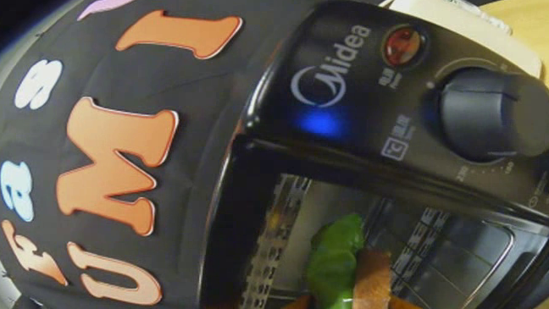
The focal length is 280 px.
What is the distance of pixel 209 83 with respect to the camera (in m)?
0.519

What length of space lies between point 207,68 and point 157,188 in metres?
0.288

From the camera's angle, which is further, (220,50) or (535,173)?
(220,50)

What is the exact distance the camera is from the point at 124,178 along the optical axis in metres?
0.536

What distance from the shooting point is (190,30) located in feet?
1.640

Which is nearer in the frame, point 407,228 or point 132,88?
point 407,228

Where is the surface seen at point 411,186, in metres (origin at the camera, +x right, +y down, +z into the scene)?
(0.042, 0.010, 0.077)

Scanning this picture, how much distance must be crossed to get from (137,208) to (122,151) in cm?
14.1

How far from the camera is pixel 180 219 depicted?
56.2 centimetres

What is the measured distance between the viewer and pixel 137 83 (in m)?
0.509

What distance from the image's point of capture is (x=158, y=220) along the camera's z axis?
562 mm

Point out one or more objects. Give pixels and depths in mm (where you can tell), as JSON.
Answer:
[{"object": "toaster oven", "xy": [392, 168], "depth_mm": 74}, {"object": "red indicator lamp", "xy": [402, 46]}]

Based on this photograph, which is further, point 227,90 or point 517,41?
point 227,90

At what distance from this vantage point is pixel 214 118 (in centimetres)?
53.1

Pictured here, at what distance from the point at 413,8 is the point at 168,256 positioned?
66.4cm

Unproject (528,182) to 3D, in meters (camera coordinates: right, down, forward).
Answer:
(0.092, 0.007, 0.071)

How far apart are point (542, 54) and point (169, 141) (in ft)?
1.907

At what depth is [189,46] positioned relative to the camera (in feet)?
1.665
